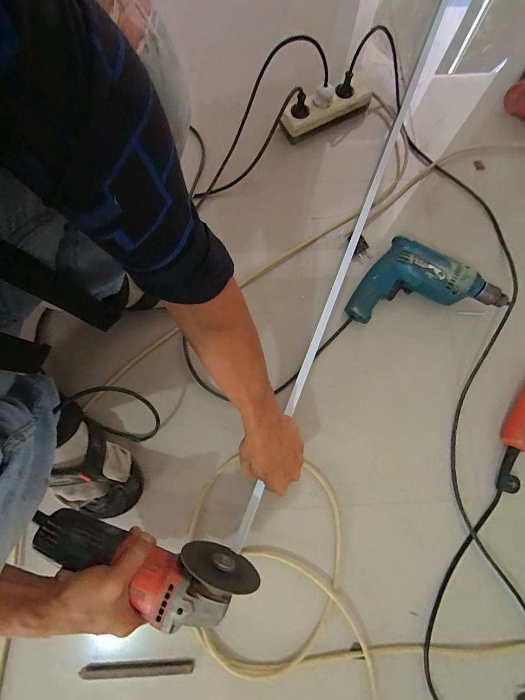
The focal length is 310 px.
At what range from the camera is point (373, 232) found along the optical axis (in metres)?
0.63

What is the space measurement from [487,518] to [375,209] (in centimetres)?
58.9

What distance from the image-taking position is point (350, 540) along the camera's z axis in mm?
480

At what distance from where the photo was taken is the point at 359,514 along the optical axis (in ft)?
1.60

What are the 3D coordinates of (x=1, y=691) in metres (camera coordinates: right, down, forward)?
(-0.374, 0.488, 0.440)

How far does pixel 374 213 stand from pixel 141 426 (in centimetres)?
60.7

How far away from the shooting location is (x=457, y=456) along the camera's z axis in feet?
1.68

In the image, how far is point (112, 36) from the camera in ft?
0.53

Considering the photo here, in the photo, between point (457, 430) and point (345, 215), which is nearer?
point (457, 430)

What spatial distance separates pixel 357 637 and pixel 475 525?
248 mm

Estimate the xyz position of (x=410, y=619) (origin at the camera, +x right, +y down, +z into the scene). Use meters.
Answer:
(0.222, 0.403, 0.461)

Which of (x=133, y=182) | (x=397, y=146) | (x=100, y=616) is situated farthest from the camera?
(x=397, y=146)

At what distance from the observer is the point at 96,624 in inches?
12.85

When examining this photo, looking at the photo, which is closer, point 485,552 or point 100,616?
point 100,616

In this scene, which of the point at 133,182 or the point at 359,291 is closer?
the point at 133,182

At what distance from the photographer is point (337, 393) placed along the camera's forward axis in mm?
530

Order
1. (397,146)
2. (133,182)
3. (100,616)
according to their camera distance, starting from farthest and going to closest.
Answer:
(397,146) > (100,616) > (133,182)

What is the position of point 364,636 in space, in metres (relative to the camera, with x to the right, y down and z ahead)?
(0.150, 0.419, 0.451)

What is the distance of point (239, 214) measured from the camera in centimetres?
58.9

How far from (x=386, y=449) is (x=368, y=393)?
94 millimetres

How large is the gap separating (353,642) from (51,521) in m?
0.45

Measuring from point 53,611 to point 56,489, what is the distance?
190mm

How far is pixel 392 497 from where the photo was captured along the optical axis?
49.0 cm
